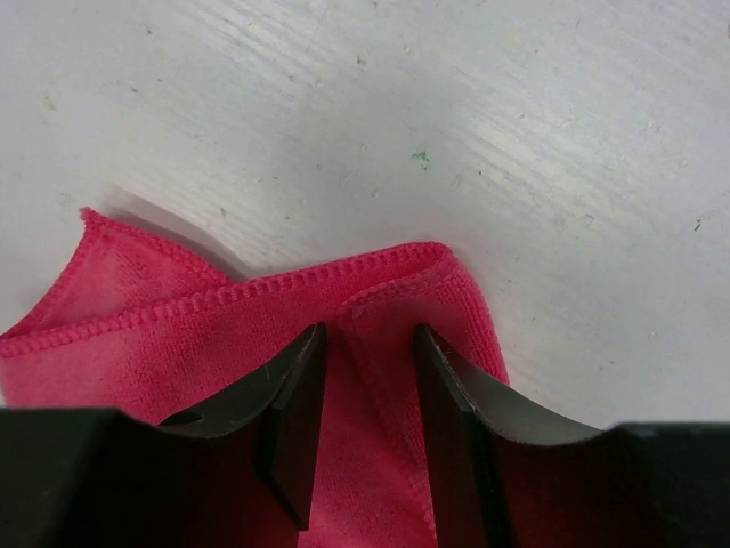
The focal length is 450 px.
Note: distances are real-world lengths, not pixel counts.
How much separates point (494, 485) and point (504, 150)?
104 mm

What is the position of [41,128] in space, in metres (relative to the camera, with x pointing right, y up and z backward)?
(-0.106, 0.049, -0.142)

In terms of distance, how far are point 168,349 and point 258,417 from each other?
86 mm

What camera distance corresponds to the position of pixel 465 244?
14.1cm

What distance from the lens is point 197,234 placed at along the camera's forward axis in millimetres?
147

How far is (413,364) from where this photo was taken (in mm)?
146

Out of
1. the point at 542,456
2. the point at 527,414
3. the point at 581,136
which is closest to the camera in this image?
the point at 542,456

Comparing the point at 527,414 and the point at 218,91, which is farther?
the point at 218,91

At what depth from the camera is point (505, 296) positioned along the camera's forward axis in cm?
14.5

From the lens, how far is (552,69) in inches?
4.92

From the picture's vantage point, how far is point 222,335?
14.3 centimetres

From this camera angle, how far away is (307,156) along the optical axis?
138mm

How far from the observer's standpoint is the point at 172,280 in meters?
0.14

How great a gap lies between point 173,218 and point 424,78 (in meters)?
0.09

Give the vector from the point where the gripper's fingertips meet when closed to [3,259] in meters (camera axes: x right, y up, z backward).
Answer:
(-0.129, 0.025, -0.006)

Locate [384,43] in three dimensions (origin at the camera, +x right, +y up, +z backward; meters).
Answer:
(0.003, 0.067, -0.127)

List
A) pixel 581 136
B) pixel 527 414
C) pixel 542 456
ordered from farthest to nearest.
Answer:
pixel 581 136
pixel 527 414
pixel 542 456

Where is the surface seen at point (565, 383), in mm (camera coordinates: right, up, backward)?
(65, -35, -152)

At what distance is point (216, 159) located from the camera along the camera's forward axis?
0.459 ft

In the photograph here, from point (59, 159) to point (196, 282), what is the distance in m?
0.06

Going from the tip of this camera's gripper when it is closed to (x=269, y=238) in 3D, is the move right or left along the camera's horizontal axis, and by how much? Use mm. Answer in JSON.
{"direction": "left", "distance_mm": 33}

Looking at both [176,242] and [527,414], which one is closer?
[527,414]

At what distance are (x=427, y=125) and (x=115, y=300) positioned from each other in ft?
0.38

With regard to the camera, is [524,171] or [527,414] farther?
[524,171]

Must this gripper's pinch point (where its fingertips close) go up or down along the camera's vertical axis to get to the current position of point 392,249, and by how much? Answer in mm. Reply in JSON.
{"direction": "up", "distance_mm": 28}

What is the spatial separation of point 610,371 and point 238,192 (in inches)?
5.35

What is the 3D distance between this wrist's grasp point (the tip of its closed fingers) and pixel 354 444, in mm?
38
